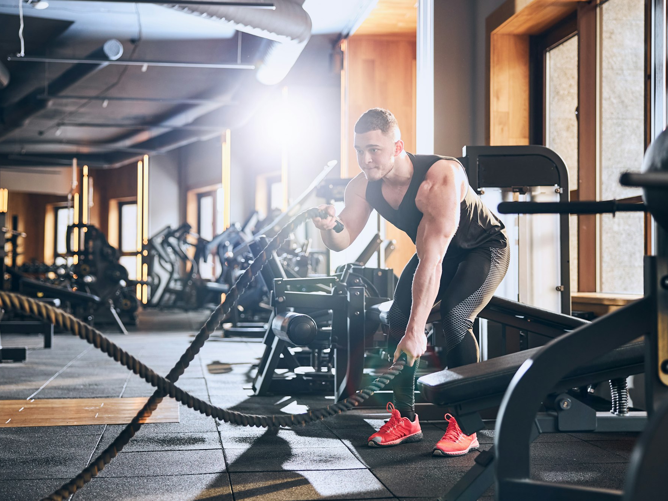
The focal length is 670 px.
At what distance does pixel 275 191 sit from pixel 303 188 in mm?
2015

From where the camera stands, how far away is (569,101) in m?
4.13

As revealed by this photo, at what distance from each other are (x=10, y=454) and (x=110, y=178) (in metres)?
12.3

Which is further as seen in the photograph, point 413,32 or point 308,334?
point 413,32

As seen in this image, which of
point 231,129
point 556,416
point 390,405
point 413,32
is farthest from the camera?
point 231,129

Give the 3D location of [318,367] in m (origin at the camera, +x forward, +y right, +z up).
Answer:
(3.96, -0.09, -0.69)

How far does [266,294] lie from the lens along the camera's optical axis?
6.84 metres

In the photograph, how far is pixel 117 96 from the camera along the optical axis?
9020mm

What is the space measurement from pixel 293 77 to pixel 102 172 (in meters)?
7.24

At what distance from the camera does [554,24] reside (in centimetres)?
412

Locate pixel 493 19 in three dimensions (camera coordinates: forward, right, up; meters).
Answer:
(4.21, 1.00, 1.45)

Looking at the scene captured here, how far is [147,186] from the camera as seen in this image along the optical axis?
12.5m

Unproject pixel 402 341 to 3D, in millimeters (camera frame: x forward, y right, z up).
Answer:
(1975, 200, -269)

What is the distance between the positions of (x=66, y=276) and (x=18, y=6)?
2.92 meters

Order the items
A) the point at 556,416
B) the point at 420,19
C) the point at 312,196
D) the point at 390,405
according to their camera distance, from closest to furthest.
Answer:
1. the point at 556,416
2. the point at 390,405
3. the point at 420,19
4. the point at 312,196

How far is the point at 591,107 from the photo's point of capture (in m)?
3.70

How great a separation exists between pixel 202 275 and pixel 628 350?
11.0 m

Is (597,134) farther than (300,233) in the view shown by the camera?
No

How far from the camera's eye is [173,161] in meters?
12.8

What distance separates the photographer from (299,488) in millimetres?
2015

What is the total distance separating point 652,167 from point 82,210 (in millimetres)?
13620

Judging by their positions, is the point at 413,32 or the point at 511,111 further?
the point at 413,32

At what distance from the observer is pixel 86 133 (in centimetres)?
1202
